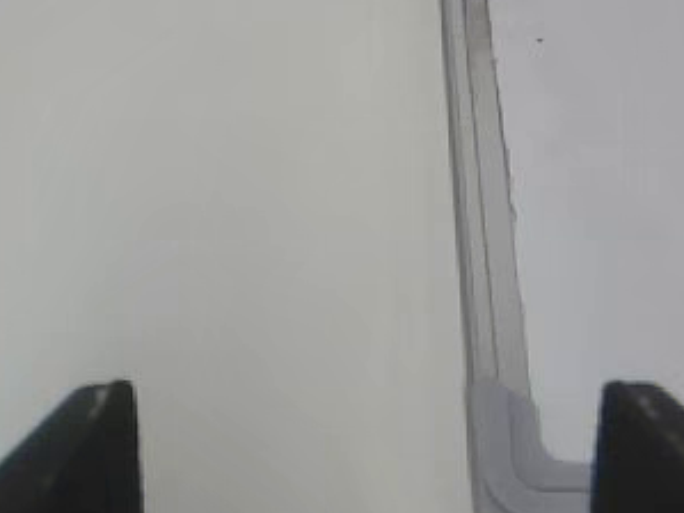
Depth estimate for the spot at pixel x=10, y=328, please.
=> 38.1 centimeters.
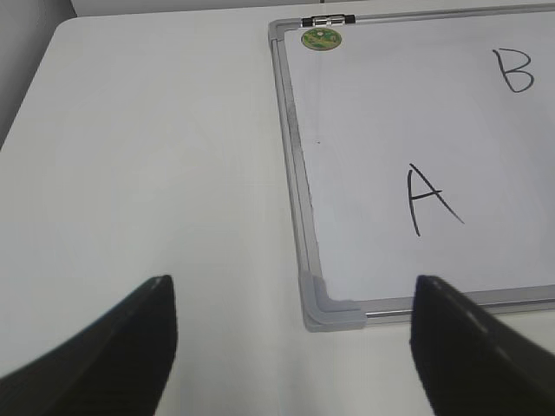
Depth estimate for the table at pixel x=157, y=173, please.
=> 43.8 centimeters.
